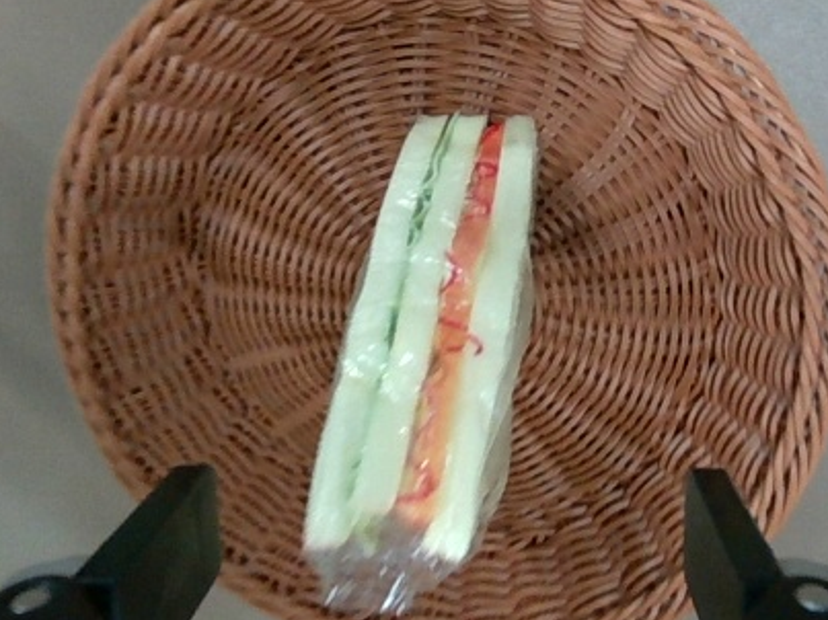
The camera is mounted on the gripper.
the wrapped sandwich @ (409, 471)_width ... 2.1 in
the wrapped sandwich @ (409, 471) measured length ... 6.4 in
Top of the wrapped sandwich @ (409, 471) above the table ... 5.2 in
